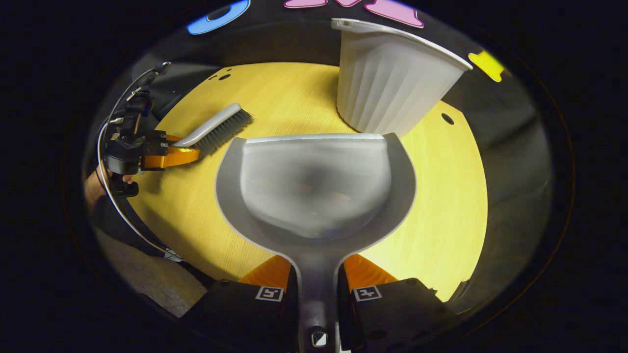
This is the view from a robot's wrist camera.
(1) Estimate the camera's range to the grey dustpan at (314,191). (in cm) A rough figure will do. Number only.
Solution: 17
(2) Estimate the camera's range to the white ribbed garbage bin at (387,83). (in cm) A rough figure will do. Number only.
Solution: 14
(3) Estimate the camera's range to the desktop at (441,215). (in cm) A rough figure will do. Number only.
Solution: 20
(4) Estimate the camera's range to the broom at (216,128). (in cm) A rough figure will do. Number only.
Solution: 23
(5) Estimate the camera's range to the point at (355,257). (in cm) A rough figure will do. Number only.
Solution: 11
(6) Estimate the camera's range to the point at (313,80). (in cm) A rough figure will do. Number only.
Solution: 36
